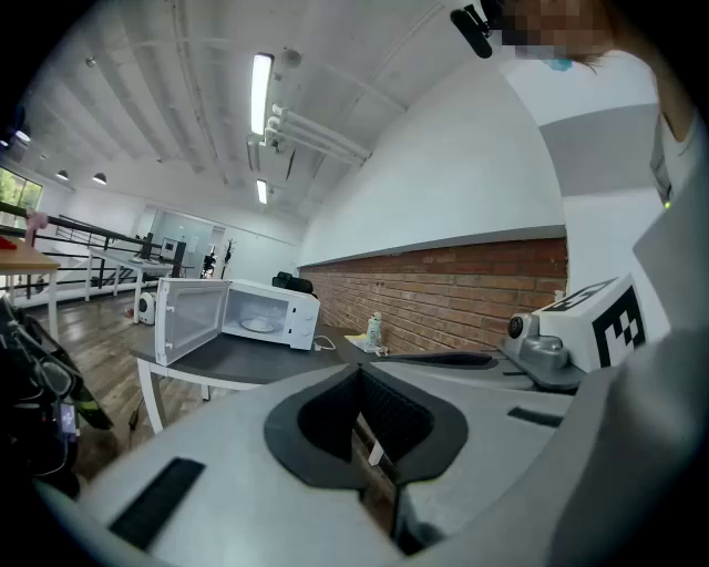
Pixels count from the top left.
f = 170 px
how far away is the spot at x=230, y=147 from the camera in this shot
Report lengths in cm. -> approx. 247.6 centimetres
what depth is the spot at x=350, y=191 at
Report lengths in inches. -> approx. 84.1 inches
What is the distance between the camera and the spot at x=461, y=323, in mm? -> approx. 687 millimetres
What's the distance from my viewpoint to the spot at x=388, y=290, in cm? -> approx. 120.8 centimetres
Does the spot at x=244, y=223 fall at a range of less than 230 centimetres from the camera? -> no
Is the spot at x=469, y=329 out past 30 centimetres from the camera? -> yes
